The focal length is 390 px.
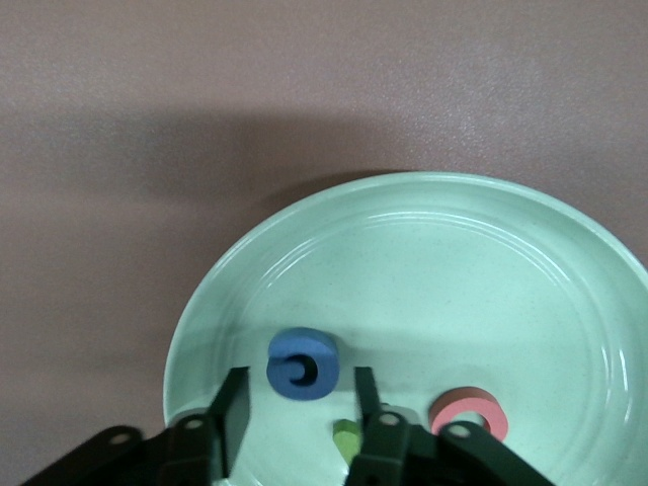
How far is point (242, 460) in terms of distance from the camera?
0.179 meters

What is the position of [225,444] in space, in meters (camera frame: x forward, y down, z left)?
(0.122, 0.063, 0.032)

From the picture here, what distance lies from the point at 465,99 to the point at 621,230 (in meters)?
0.081

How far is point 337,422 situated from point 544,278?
0.354ft

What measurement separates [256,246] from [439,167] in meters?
0.076

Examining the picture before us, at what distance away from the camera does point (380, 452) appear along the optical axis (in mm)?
97

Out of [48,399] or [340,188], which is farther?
[48,399]

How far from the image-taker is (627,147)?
0.145 metres

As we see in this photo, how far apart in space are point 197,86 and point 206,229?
0.055 metres

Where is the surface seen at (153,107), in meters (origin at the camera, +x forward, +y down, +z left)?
(0.150, -0.053, 0.067)

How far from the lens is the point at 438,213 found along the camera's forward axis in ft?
0.487

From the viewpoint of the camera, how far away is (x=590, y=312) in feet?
0.504

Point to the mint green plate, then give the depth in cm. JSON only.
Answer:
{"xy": [486, 263], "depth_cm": 15.5}

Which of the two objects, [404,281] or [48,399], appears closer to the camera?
[404,281]

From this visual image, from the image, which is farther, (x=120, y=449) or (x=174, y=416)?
(x=174, y=416)

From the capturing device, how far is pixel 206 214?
0.160 metres

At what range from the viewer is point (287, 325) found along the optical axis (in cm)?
16.7

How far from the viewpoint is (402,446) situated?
0.337ft
